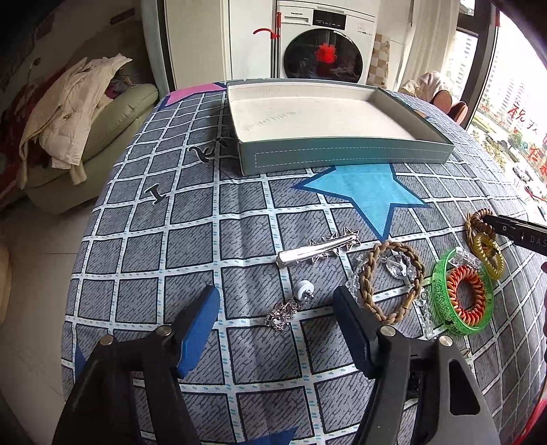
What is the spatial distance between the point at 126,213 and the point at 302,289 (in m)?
0.171

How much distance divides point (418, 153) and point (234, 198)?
0.217m

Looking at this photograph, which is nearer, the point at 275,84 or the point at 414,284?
the point at 414,284

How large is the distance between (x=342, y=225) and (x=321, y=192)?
3.6 centimetres

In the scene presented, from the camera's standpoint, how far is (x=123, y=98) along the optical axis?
58.2 cm

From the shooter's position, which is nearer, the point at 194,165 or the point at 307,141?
the point at 307,141

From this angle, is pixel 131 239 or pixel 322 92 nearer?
pixel 131 239

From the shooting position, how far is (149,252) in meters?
0.141

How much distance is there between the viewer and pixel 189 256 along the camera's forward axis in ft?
0.458

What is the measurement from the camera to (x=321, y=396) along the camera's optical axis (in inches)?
3.46

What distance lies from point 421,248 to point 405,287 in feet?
0.137

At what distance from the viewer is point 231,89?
275 mm

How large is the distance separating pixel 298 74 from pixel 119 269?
1.337 m

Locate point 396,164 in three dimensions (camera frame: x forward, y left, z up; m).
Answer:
(0.208, -0.141, 0.081)

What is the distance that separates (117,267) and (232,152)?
0.509 feet

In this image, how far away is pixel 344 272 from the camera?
0.133 metres

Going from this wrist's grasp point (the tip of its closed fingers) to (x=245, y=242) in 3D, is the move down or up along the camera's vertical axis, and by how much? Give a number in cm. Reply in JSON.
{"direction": "up", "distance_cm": 2.9}

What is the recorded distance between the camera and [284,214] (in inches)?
6.27

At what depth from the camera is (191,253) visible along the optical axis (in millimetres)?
141

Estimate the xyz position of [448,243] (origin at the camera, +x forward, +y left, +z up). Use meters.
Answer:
(0.147, -0.161, -0.009)

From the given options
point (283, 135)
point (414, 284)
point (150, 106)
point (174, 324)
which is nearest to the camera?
point (174, 324)

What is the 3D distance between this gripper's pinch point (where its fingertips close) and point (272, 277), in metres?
0.008

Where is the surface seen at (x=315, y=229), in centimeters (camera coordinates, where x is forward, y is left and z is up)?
(15.2, -2.9, 0.3)

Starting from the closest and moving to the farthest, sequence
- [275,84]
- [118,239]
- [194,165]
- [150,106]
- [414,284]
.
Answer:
[414,284]
[118,239]
[194,165]
[275,84]
[150,106]

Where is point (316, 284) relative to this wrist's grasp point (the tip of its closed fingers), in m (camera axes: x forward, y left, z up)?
(-0.003, -0.025, 0.003)

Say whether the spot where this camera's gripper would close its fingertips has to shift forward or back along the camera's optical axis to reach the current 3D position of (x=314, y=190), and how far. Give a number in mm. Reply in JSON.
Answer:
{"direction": "forward", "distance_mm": 43}

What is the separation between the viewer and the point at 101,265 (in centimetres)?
13.1
